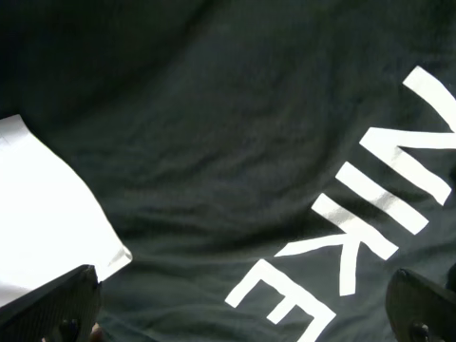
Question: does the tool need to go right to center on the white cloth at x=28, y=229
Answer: No

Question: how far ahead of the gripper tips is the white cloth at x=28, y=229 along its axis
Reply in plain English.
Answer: I'd say 0.119 meters.

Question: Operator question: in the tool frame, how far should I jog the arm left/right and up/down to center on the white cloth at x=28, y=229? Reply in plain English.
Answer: Move the gripper 0.164 meters left and 0.066 meters down.

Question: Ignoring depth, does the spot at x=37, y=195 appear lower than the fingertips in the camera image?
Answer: No.

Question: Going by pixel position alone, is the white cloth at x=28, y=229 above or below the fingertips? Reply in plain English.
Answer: In the picture, the white cloth at x=28, y=229 is above the fingertips.

